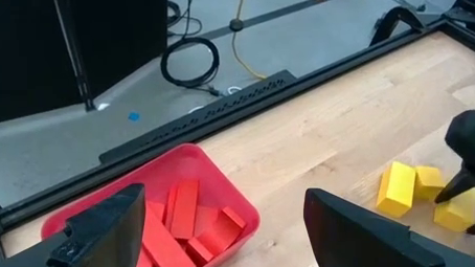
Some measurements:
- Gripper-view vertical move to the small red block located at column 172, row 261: Down.
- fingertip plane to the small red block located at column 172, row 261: 175 millimetres.
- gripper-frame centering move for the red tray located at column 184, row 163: Left: 26 millimetres, down: 94 millimetres.
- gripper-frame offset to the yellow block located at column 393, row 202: Right: 225 millimetres, down: 144 millimetres, forward: 263 millimetres.
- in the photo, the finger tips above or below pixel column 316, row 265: Above.
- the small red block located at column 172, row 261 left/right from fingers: Left: 35 millimetres.
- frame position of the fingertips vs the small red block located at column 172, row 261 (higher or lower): Higher.
